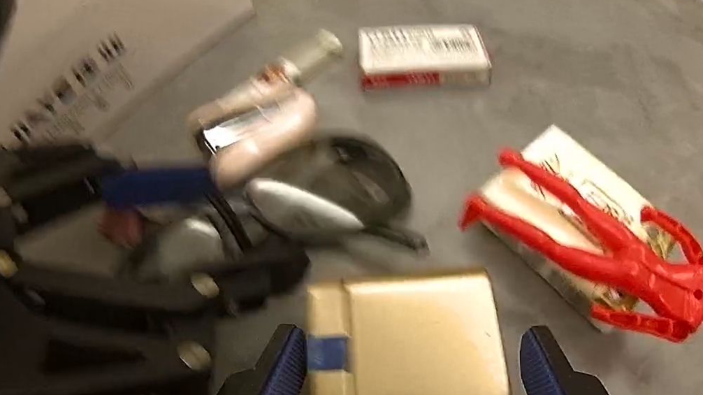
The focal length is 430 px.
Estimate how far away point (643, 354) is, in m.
0.157
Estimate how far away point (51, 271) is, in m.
0.084
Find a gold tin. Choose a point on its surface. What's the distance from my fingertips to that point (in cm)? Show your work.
Where the fingertips would meet: at (412, 339), depth ≈ 12.9 cm
Gold tin: at (415, 353), depth ≈ 11.1 cm
Forward = object depth − fingertip depth = 11.1 − 12.9 = -1.8 cm
Right of the fingertips ≈ 0.1 cm
Down from the fingertips ≈ -0.1 cm
Straight-line distance = √(forward² + right² + down²) = √((-1.8)² + 0.1² + (-0.1)²) = 1.8 cm
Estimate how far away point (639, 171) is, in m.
0.206
